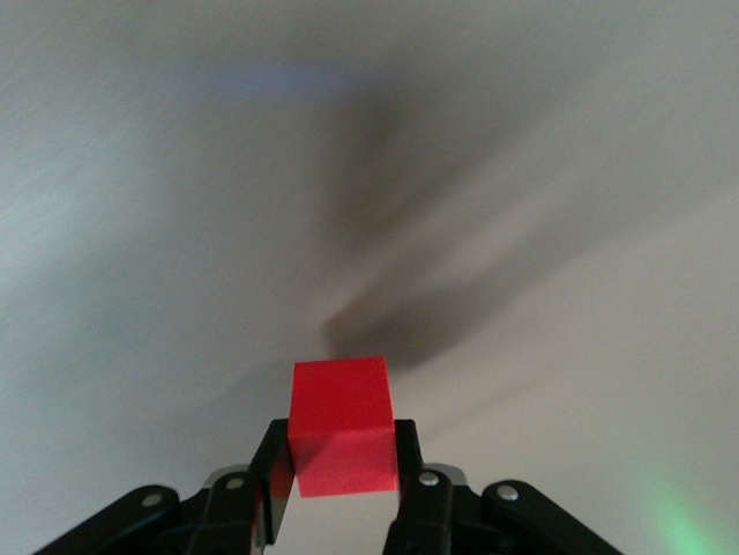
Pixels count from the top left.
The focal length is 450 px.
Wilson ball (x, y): no Wilson ball visible
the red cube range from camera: 5.6 in
